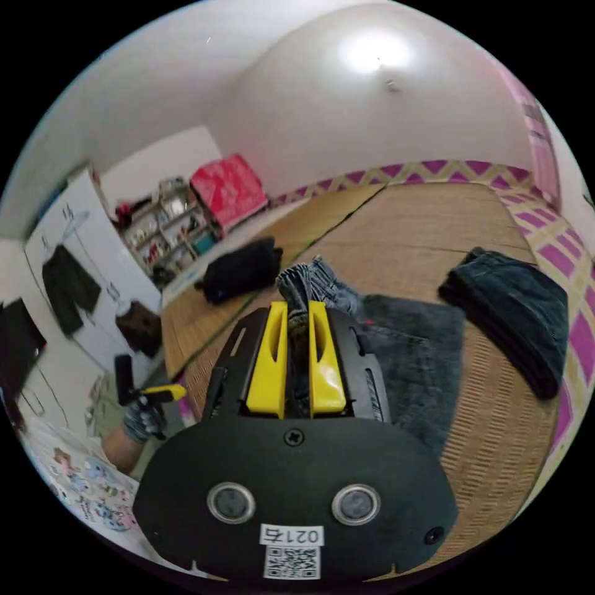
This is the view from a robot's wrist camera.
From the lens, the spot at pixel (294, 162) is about 179 cm away.
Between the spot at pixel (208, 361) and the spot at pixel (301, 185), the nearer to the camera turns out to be the spot at pixel (208, 361).
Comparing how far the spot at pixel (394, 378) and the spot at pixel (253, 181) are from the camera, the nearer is the spot at pixel (394, 378).
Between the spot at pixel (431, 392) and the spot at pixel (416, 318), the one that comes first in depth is the spot at pixel (431, 392).
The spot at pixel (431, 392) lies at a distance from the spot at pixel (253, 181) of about 305 cm.
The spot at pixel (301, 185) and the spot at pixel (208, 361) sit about 230 cm from each other.
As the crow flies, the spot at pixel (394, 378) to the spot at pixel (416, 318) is 12 cm.
